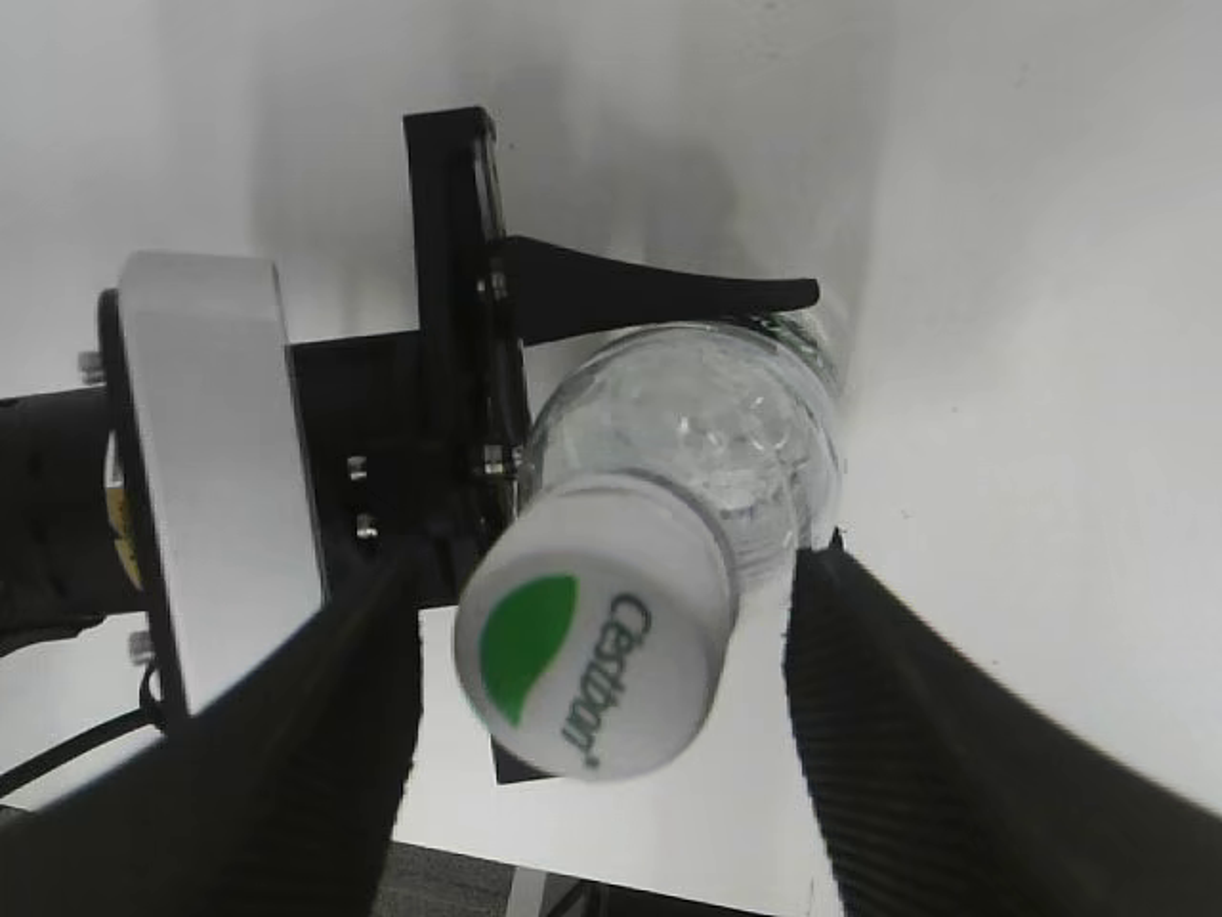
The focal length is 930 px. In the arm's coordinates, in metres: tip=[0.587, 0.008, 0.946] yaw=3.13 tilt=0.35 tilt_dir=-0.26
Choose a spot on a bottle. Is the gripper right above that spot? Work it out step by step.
Bottle: at (697, 457)
Going straight down, the gripper lands at: (607, 621)
Error right in the picture ≈ 0.002 m
Error up in the picture ≈ 0.006 m
Picture right, in the arm's axes = (cos(yaw), sin(yaw)) = (cos(3.13), sin(3.13)) = (-1.000, 0.012)
Picture up, in the arm's axes = (-sin(yaw), cos(yaw)) = (-0.012, -1.000)
Move = error right * picture right + error up * picture up = 0.002 * (-1.000, 0.012) + 0.006 * (-0.012, -1.000) = (-0.002, -0.006) m
Goal = tip + move = (0.587, 0.008) + (-0.002, -0.006) = (0.585, 0.002) m
Length of the move = sqrt((-0.002)^2 + (-0.006)^2) = 0.006 m
Lined up (within 0.02 m)? 0.006 < 0.02, so yes
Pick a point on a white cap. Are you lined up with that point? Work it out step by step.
White cap: at (596, 616)
Going straight down, the gripper lands at: (607, 621)
Error right in the picture ≈ 0.003 m
Error up in the picture ≈ 0.009 m
Picture right, in the arm's axes = (cos(yaw), sin(yaw)) = (cos(3.13), sin(3.13)) = (-1.000, 0.012)
Picture up, in the arm's axes = (-sin(yaw), cos(yaw)) = (-0.012, -1.000)
Move = error right * picture right + error up * picture up = 0.003 * (-1.000, 0.012) + 0.009 * (-0.012, -1.000) = (-0.003, -0.009) m
Goal = tip + move = (0.587, 0.008) + (-0.003, -0.009) = (0.584, -0.001) m
Length of the move = sqrt((-0.003)^2 + (-0.009)^2) = 0.009 m
Lined up (within 0.02 m)? 0.009 < 0.02, so yes
